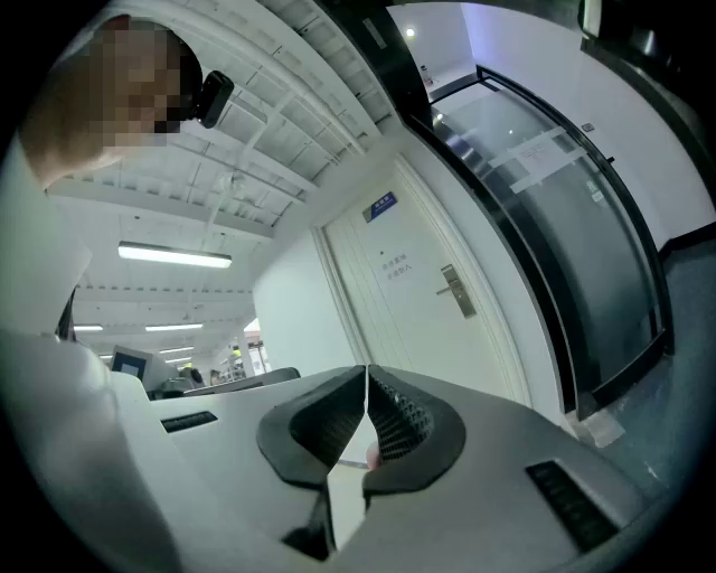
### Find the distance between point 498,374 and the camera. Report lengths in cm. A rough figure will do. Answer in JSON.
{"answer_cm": 74}

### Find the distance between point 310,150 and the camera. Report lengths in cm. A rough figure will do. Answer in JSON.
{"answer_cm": 135}

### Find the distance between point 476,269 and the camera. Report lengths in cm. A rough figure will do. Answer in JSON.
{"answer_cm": 83}

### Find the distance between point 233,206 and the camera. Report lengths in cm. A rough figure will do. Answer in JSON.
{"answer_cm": 149}

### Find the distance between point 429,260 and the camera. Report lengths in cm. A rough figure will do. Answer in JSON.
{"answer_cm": 103}

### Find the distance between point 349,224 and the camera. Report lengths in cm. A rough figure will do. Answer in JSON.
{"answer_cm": 138}

